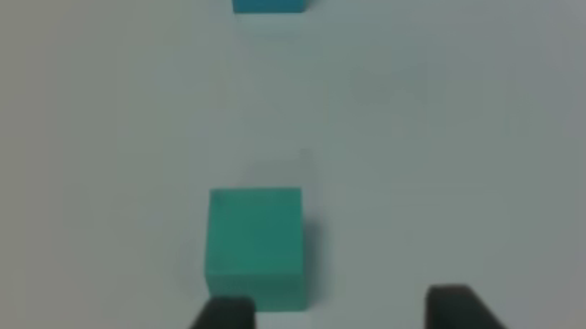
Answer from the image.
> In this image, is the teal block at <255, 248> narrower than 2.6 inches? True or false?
True
